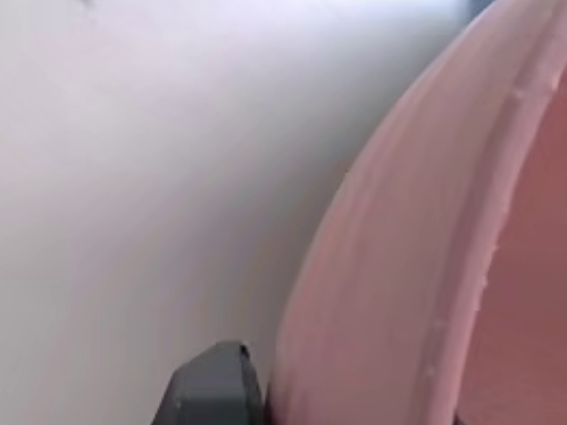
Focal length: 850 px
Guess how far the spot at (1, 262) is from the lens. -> Looks like 15.9 cm.
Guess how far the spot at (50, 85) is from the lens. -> Looks like 18.0 cm.
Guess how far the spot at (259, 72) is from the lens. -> Looks like 20.7 cm.
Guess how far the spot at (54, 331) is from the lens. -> Looks like 15.8 cm.
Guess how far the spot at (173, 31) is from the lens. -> Looks like 20.0 cm.
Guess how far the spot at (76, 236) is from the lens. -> Looks like 16.8 cm.
